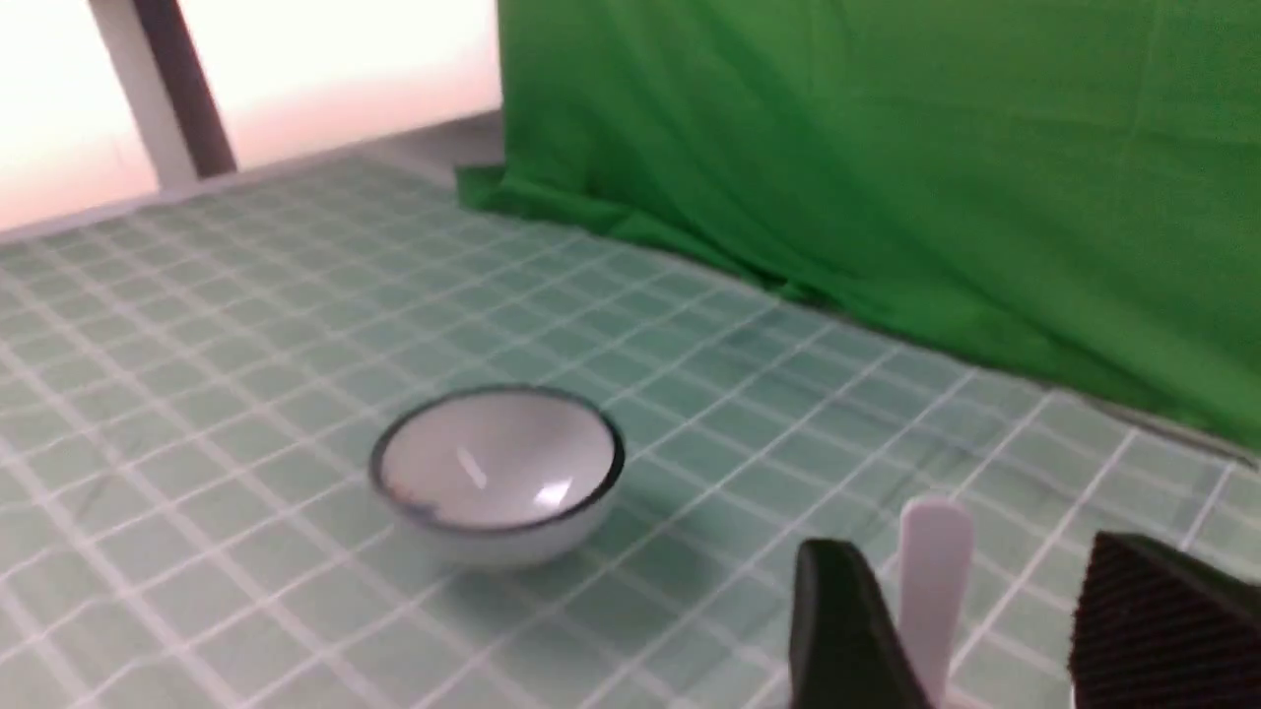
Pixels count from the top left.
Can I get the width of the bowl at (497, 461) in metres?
0.107 m
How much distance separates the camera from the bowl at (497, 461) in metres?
0.431 m
